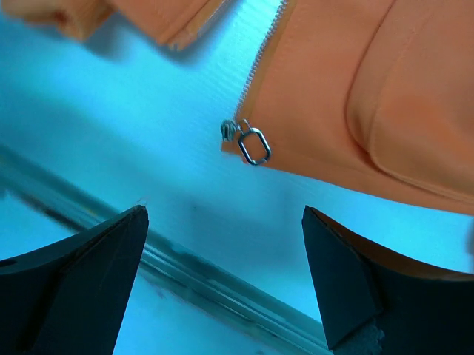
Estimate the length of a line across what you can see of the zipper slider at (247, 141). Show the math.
Physical size ≈ 3.9 cm
Opposite edges: (224, 120), (268, 159)
Size in the image = √((268 - 224)² + (159 - 120)²) = 59 px
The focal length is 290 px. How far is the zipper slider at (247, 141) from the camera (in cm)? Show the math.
Distance = focal length × physical size / size in the image = 290 × 3.9 / 59 = 19.2 cm
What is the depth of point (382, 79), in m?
0.15
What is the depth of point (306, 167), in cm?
19.1
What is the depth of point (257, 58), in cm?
17.7
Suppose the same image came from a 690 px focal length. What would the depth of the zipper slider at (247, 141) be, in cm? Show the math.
Distance = focal length × physical size / size in the image = 690 × 3.9 / 59 = 45.6 cm
